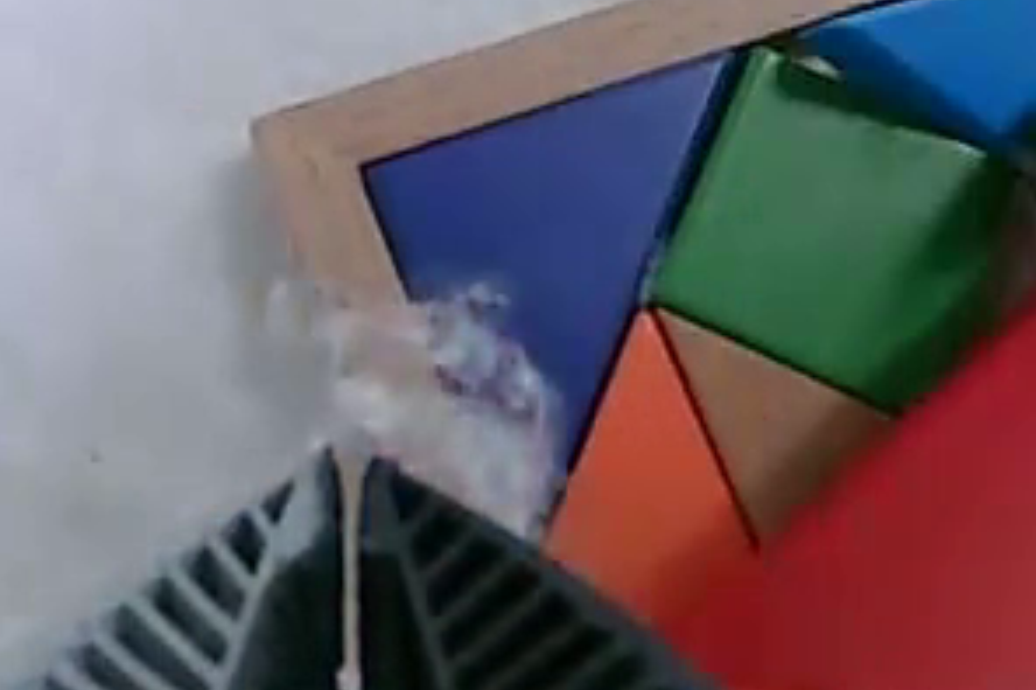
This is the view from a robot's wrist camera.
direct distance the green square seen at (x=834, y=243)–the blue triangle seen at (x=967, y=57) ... 0.030 metres
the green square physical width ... 0.036 metres
